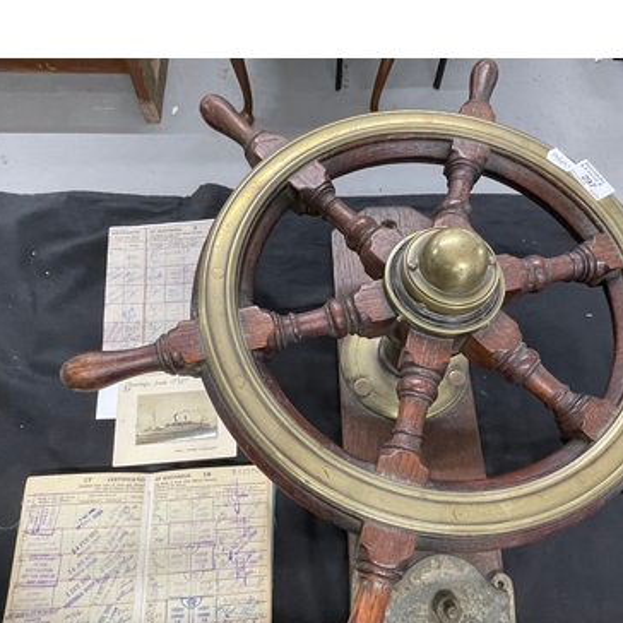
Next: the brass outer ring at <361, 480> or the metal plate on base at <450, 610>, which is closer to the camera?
the brass outer ring
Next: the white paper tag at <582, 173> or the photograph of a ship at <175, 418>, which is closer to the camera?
the white paper tag
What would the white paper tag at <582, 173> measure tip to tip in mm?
around 53mm
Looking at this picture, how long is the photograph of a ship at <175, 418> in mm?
around 71mm
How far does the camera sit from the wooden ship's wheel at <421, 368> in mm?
around 599mm
